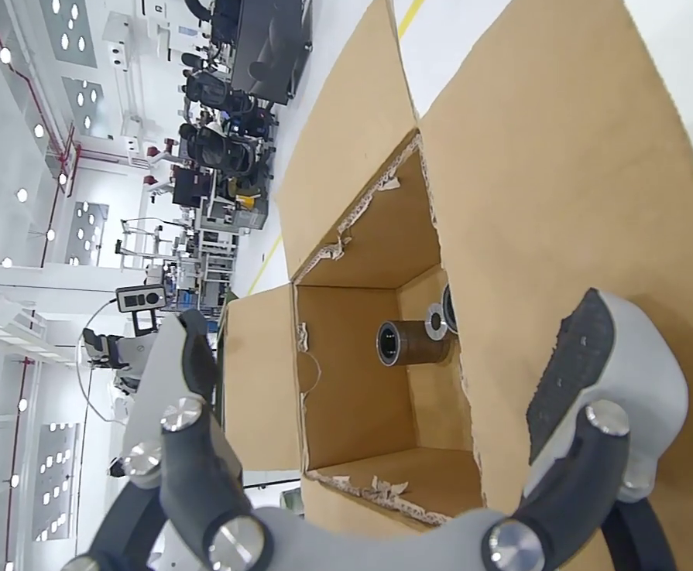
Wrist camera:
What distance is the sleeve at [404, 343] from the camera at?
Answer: The depth of the sleeve at [404, 343] is 41.7 cm.
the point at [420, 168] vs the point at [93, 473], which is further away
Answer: From the camera's viewpoint, the farther of the point at [420, 168] and the point at [93, 473] is the point at [93, 473].
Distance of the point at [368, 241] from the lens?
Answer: From the viewpoint of this photo, the point at [368, 241] is 37.9 cm away.
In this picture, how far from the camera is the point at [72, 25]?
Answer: The distance between the camera and the point at [72, 25] comes out to 553.1 cm.
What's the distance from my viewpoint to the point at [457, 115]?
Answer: The point at [457, 115] is at a depth of 18.9 cm.
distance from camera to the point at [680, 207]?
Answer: Measured from the camera, the point at [680, 207] is 9.3 cm away.
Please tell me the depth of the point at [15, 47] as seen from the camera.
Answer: Relative to the camera, the point at [15, 47] sits at a depth of 544.8 cm.
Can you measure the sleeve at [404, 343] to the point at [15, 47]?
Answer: In the real scene, the sleeve at [404, 343] and the point at [15, 47] are separated by 782.0 cm, point to point.
